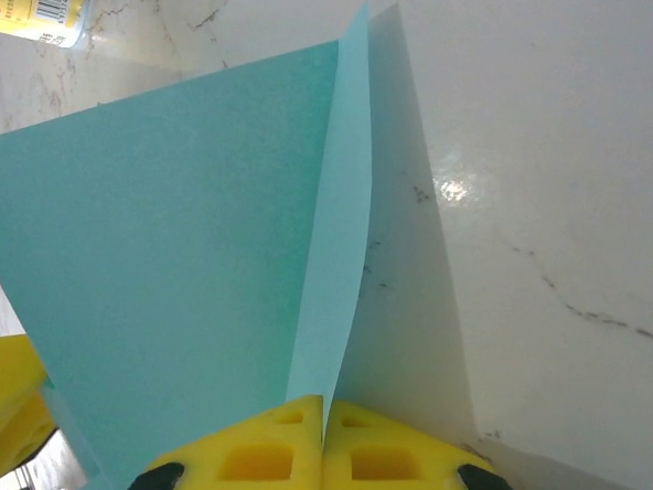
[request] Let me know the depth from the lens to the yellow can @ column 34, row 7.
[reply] 18.5 cm or so.
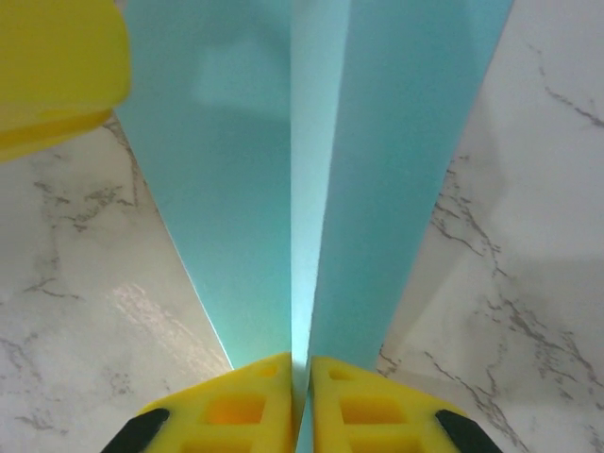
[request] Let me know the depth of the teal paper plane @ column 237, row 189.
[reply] 9.8 cm or so.
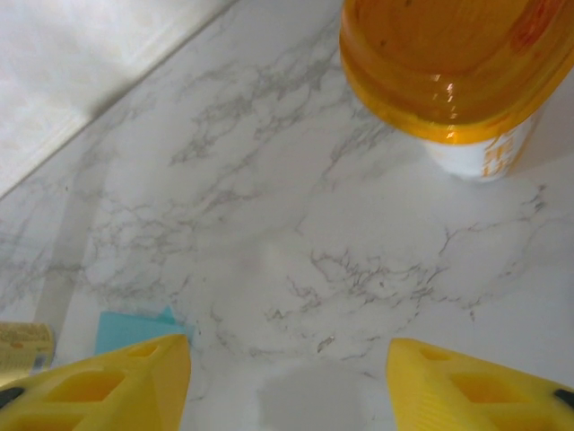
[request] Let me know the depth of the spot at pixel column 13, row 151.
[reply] 56.1 cm or so.
